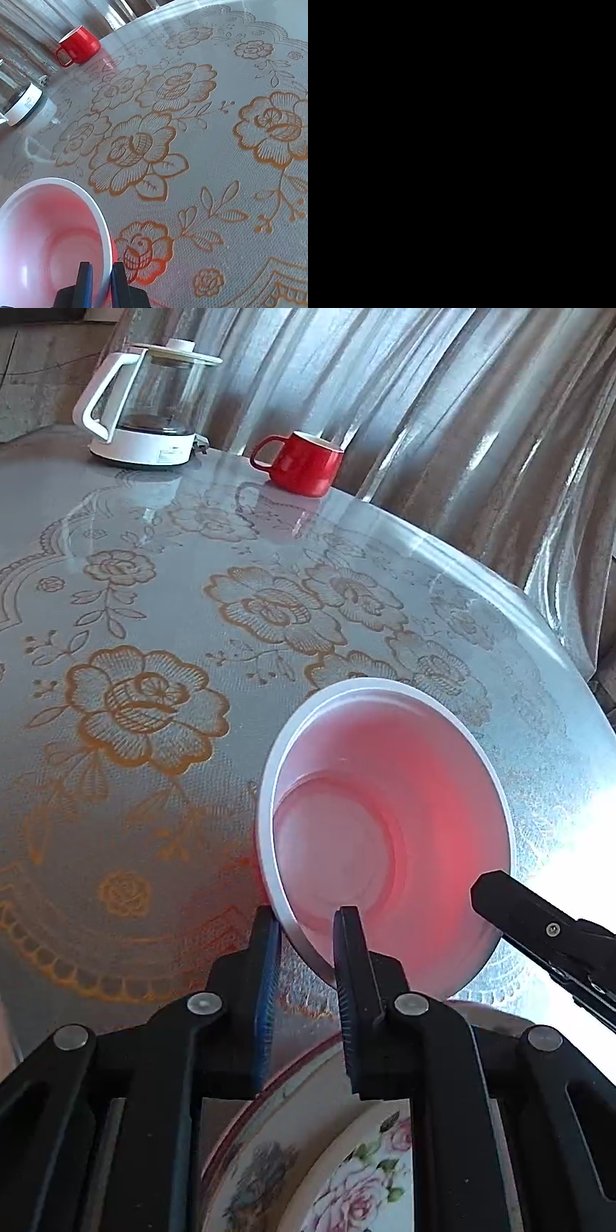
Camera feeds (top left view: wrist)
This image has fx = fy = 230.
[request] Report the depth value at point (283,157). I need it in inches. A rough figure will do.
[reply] 7 in.
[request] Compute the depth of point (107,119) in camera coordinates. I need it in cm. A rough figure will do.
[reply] 32 cm.
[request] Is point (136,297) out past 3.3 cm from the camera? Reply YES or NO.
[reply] YES.
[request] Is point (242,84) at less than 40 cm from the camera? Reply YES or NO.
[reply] YES.
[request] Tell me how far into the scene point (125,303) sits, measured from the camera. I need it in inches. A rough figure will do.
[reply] 3 in.
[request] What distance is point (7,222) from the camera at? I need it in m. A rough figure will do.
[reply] 0.15 m.
